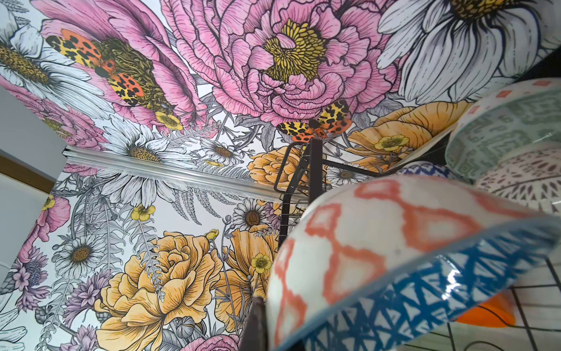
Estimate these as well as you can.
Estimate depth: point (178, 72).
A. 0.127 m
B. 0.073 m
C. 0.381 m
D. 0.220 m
C. 0.381 m
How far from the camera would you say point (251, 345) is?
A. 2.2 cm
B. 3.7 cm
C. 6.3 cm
C. 6.3 cm
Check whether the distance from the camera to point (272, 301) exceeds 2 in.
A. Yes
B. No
A. Yes
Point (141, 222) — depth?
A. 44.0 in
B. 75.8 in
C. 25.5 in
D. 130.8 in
C. 25.5 in
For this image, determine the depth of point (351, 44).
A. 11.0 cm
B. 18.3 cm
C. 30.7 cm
C. 30.7 cm
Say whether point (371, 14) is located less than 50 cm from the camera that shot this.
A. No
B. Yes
B. Yes
